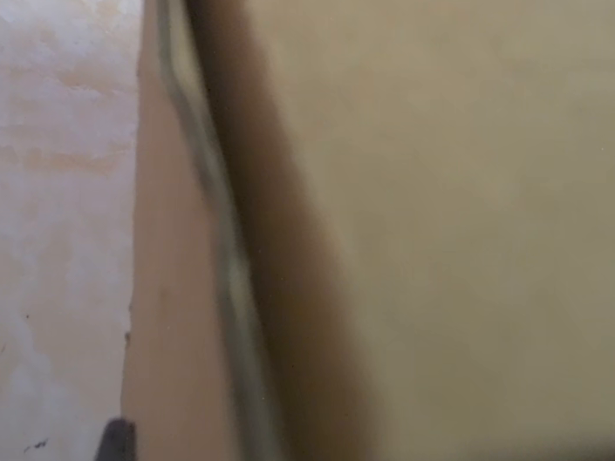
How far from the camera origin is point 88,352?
0.821 feet

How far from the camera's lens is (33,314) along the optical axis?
0.240m

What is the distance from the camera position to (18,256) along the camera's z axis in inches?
9.65

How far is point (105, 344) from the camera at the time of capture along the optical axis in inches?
10.10

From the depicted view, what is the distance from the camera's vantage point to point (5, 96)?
27.0 centimetres

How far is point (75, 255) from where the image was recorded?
0.263 m

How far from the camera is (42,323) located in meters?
0.241

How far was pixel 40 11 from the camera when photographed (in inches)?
11.96

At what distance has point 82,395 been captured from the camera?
0.796ft
